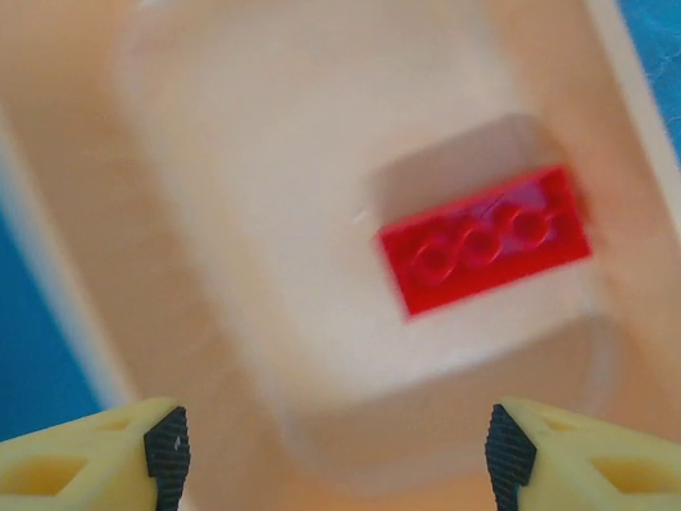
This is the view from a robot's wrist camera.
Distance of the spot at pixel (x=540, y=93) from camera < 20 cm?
yes

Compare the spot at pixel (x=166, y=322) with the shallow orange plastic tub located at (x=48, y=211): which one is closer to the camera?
the shallow orange plastic tub located at (x=48, y=211)

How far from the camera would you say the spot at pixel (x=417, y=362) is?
approximately 19.9 cm

